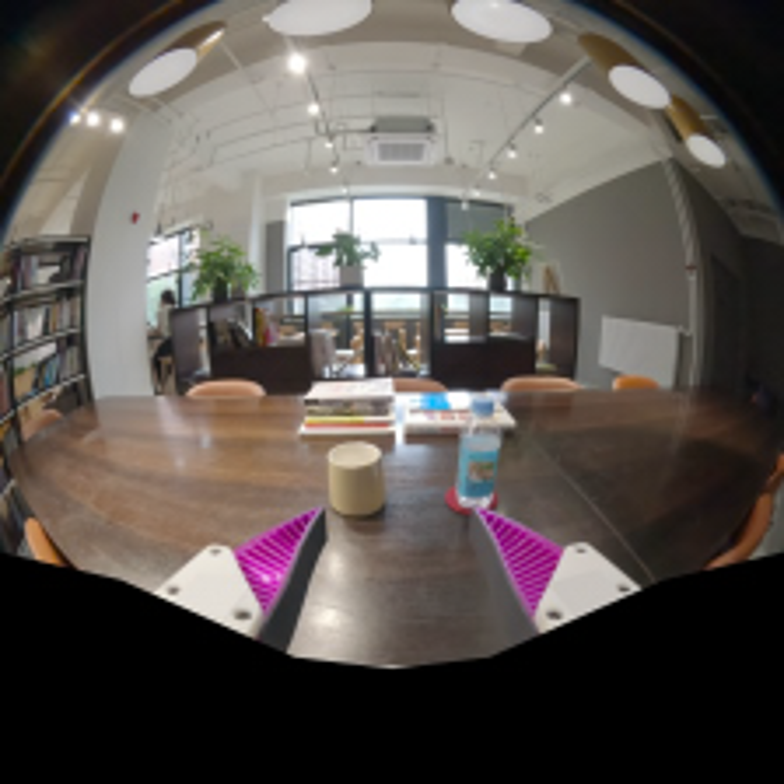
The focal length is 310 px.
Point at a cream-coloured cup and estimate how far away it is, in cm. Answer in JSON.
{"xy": [355, 470], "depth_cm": 42.7}
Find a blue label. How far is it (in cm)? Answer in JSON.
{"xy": [477, 470], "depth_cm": 42.9}
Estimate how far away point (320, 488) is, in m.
0.521
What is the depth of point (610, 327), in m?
3.377
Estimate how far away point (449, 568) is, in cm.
33.1
